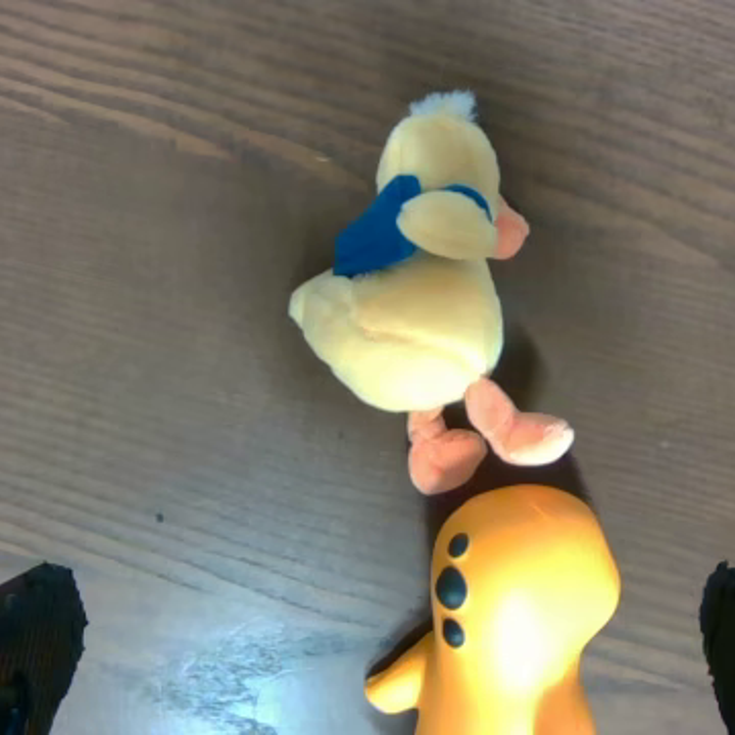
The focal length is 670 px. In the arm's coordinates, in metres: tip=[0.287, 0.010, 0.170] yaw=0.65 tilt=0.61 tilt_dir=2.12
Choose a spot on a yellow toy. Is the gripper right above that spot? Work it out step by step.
Yellow toy: at (395, 315)
Where the gripper would land: (350, 516)
Gap right in the image ≈ 0.012 m
Gap up in the image ≈ 0.070 m
Image right, in the arm's axes = (cos(yaw), sin(yaw)) = (cos(0.65), sin(0.65)) = (0.796, 0.605)
Image up, in the arm's axes = (-sin(yaw), cos(yaw)) = (-0.605, 0.796)
Move = gap right × image right + gap up × image up = 0.012 × (0.796, 0.605) + 0.070 × (-0.605, 0.796) = (-0.033, 0.063) m
Target = tip + move = (0.287, 0.010) + (-0.033, 0.063) = (0.254, 0.073) m
Distance to move = √((-0.033)² + 0.063²) = 0.071 m
Lined up (within 0.02 m)? 0.071 ≥ 0.02, so no
